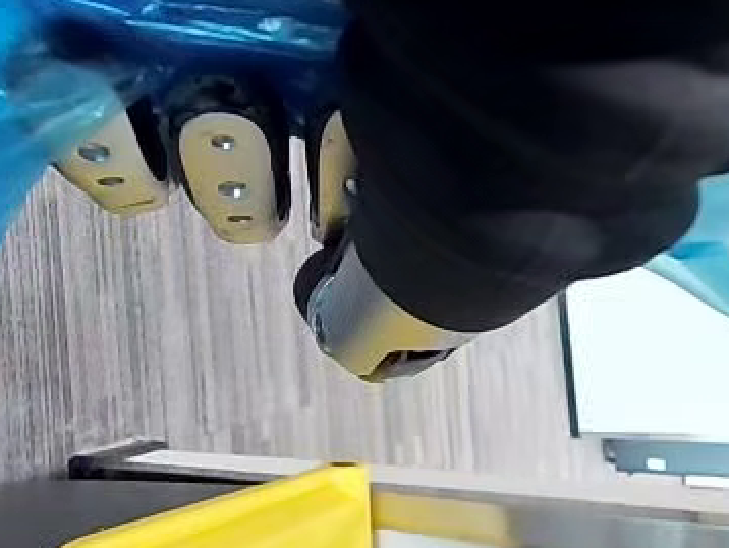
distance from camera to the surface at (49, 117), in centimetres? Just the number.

10.2

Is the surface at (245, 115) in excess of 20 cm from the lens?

No

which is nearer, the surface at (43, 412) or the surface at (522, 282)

surface at (522, 282)

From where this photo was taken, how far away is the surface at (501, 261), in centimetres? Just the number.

7.4

